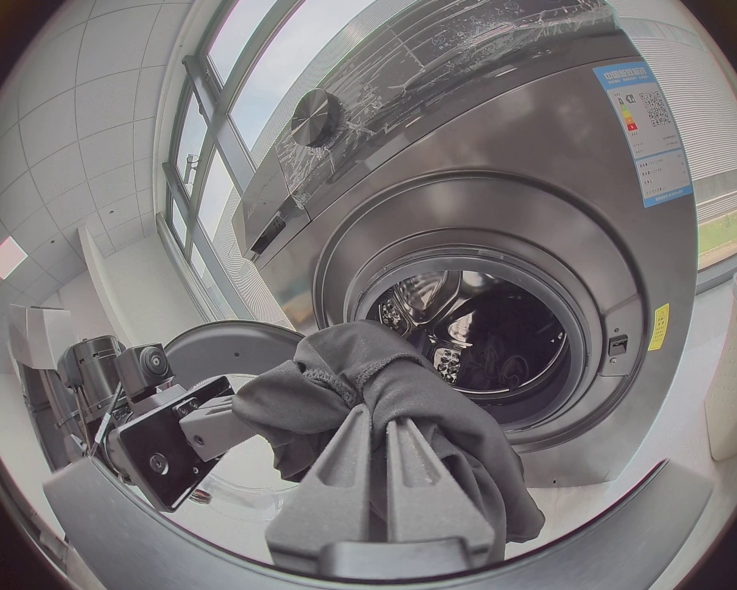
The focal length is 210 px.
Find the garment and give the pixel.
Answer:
(372, 388)

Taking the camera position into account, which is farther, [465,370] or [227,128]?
[227,128]

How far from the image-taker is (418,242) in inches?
8.06

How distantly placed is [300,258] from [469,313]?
44.7cm

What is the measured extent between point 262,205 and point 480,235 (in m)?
0.286

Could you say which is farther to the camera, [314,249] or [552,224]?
[314,249]

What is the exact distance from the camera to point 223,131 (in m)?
1.032

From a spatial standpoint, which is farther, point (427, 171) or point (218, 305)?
point (218, 305)

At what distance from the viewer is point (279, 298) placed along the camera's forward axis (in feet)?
1.280

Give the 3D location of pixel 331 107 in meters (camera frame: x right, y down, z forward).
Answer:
(-0.036, -0.177, 0.155)

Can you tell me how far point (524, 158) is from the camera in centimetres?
11.3

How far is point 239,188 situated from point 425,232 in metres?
1.400

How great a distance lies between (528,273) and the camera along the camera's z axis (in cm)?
15.7

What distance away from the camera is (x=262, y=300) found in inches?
77.56

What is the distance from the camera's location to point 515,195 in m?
0.133

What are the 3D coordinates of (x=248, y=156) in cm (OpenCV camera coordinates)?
(-81.9, -94.1, 114.4)

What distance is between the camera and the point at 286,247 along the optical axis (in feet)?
0.977

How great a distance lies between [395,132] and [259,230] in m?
0.247
